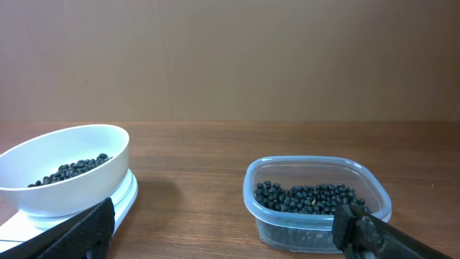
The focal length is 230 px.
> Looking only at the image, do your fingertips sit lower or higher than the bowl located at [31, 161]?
lower
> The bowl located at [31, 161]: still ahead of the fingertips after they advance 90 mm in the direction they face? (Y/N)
Y
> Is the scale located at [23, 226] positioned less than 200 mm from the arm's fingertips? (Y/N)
N
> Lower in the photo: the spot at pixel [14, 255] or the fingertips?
the spot at pixel [14, 255]
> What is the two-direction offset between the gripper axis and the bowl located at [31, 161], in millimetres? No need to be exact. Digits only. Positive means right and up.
[-294, -116]
